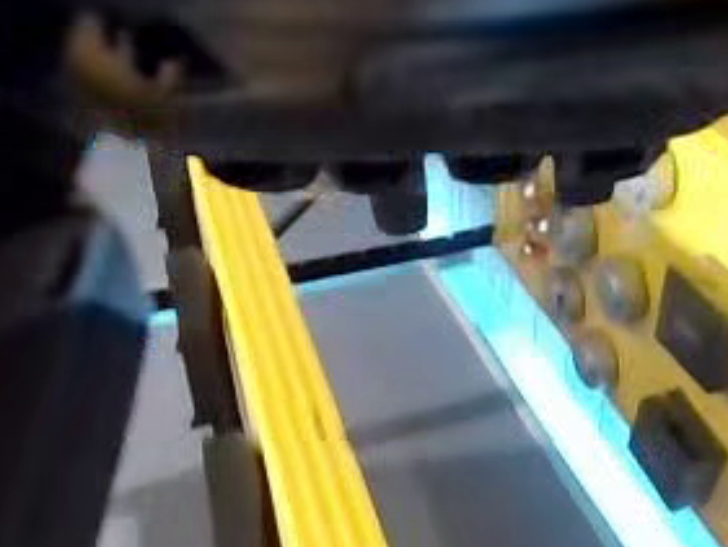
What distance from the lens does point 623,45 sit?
5.8cm

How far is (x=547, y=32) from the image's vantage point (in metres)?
0.057

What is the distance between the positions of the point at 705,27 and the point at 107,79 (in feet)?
0.142

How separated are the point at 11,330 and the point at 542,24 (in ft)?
0.133

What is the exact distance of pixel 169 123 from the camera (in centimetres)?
6.7

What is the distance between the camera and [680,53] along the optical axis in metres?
0.059

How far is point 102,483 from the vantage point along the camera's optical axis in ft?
0.178

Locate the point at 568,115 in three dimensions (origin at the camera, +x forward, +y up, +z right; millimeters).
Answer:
(70, 14, 18)

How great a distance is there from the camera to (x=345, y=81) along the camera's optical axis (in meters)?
0.064

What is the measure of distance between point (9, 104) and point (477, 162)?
0.053 meters

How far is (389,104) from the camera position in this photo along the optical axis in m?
0.069

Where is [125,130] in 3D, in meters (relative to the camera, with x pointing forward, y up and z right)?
(0.067, 0.012, -0.020)

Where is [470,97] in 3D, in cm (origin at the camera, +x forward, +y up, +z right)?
(6.8, 1.5, 0.9)

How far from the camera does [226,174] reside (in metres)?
0.088

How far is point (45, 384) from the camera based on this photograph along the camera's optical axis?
4.6cm
